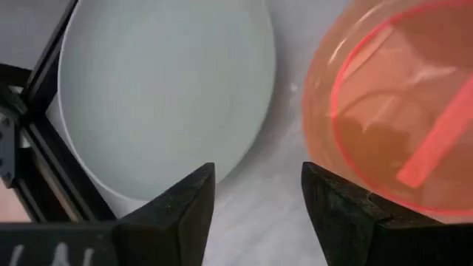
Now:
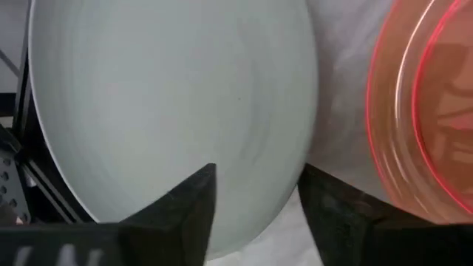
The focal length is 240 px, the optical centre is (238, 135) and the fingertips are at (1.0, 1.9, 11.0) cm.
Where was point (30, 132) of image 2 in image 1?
[38, 99]
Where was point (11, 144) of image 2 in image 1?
[17, 106]
